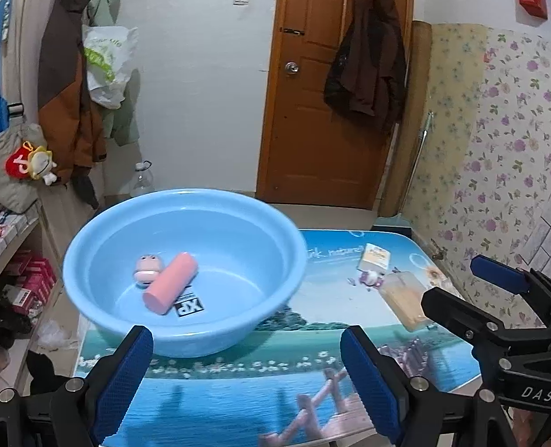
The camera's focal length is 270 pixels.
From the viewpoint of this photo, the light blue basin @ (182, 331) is 16.4 cm away.
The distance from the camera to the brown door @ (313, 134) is 159.5 cm.
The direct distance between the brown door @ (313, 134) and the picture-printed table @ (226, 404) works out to 159.4 cm.
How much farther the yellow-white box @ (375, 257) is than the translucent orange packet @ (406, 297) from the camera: 7.7 cm.
